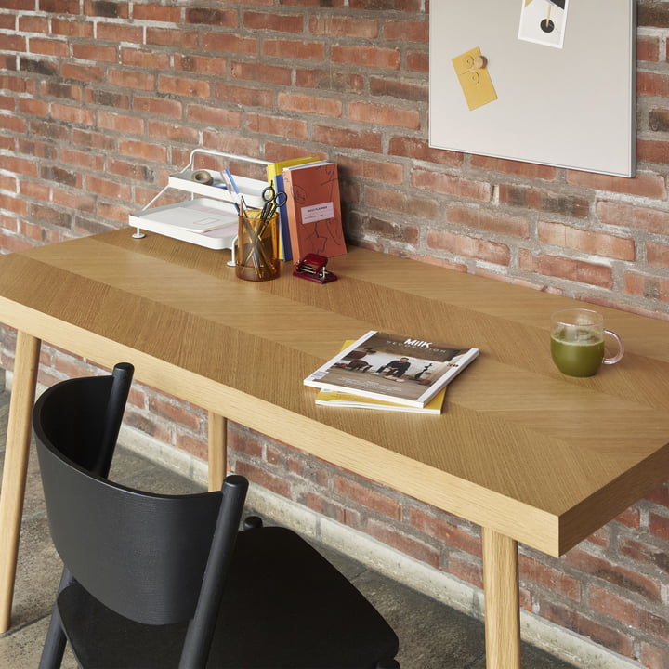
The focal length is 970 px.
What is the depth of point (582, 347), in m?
1.689
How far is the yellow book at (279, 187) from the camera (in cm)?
234.4
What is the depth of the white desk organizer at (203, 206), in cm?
256.6
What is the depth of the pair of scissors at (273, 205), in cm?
229.1
